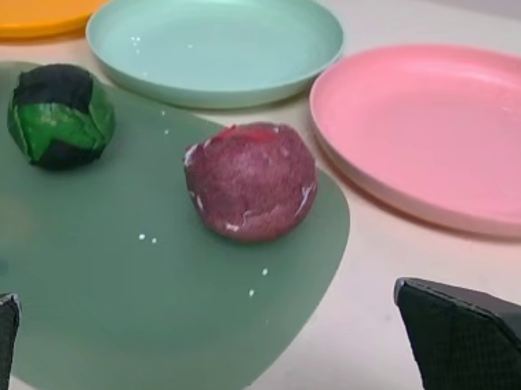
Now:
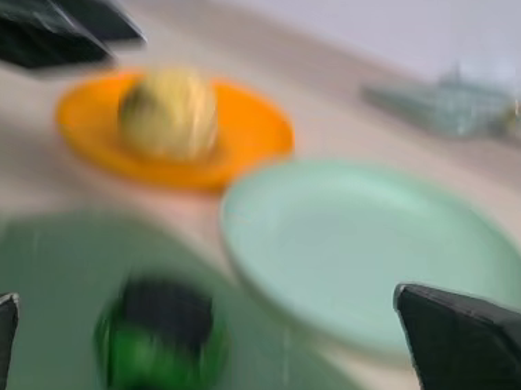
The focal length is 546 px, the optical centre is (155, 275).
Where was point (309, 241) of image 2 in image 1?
[168, 46]
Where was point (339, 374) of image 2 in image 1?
[207, 121]
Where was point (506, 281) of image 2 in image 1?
[326, 39]
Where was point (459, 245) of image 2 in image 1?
[287, 21]
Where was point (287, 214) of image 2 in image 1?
[146, 31]
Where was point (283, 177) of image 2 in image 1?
[136, 4]
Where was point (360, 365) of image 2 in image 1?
[222, 113]
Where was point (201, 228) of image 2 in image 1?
[77, 56]
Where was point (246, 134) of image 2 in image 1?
out of view
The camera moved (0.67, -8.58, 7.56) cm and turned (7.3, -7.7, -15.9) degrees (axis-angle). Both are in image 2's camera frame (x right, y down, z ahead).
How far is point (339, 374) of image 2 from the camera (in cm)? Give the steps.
Same point in image 1: (207, 121)
Lens distortion: small
Without the rotation = (207, 121) rotated by (-7.3, 7.7, 15.9) degrees = (310, 220)
Shift in y = 220 - 374 = -154 px
Pixels from centre = 220 - 275 = -55 px
Depth = (focal length · move down - pixels from centre · move ahead) / shift = (546 · (-8.58) - (-55) · 7.56) / (-154) = (-4684.68 - (-415.8)) / (-154) = -4268.88 / (-154) = 27.7 cm
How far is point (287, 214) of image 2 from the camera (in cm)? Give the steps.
Same point in image 1: (146, 31)
Lens distortion: small
Without the rotation = (146, 31) rotated by (-7.3, 7.7, 15.9) degrees = (273, 123)
Shift in y = 123 - 214 = -91 px
Pixels from centre = 123 - 275 = -152 px
Depth = (focal length · move down - pixels from centre · move ahead) / shift = (546 · (-8.58) - (-152) · 7.56) / (-91) = (-4684.68 - (-1149.12)) / (-91) = -3535.56 / (-91) = 38.9 cm
